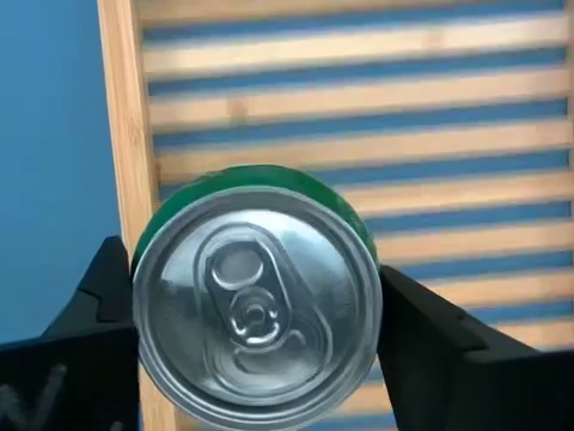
depth at point column 548, row 153 - 0.199 metres
point-to-point distance point column 273, row 208–point column 268, row 384 - 0.039 metres
point column 268, row 384 depth estimate - 0.086 metres
d(point column 392, row 371, point column 548, row 153) - 0.163 metres
farther object (point column 392, row 371 | point column 476, row 394) - point column 392, row 371
measured distance point column 476, row 394 to point column 117, row 250 - 0.077 metres
distance camera to point column 117, row 250 - 0.089 metres
point column 44, row 24 depth - 0.178 metres
